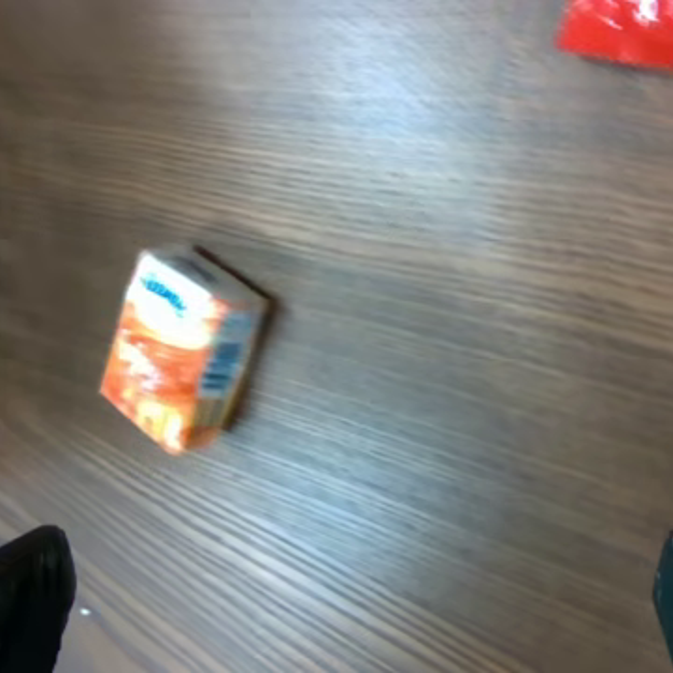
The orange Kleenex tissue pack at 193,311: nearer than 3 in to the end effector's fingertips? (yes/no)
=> No.
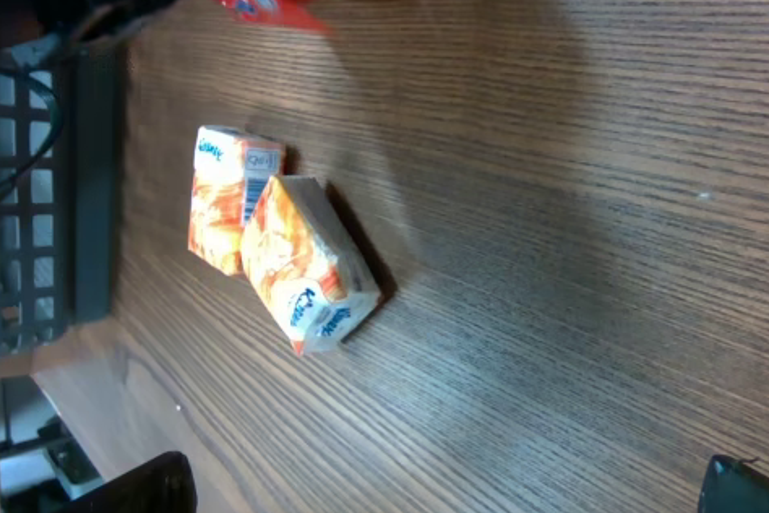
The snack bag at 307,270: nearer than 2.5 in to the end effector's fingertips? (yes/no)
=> No.
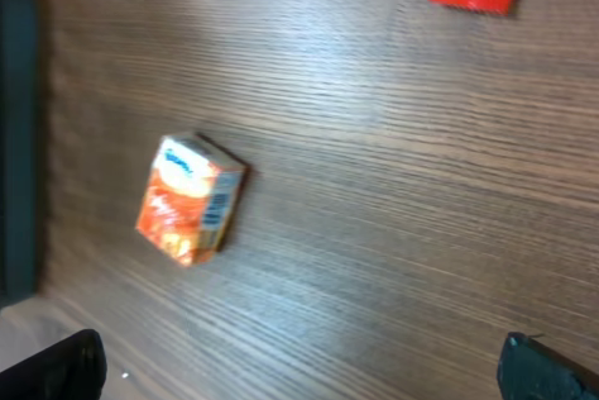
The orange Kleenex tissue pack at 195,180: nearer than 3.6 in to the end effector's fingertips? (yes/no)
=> No.
